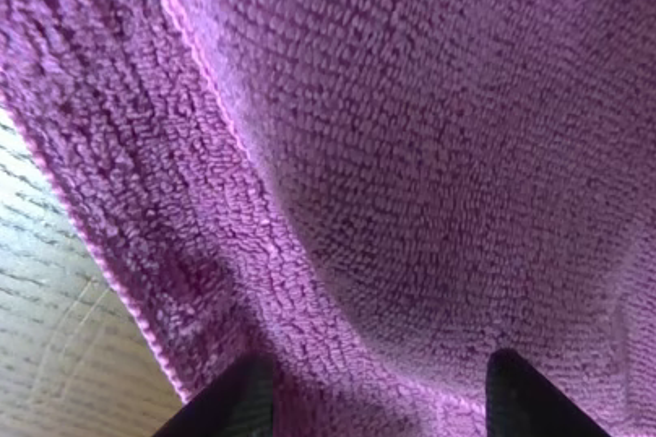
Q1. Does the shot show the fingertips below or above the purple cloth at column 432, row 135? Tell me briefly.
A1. In the shot, the fingertips are below the purple cloth at column 432, row 135.

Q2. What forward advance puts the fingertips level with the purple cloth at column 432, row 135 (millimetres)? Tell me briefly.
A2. Something like 15 mm.

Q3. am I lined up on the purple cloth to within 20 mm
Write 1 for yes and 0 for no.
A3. 0

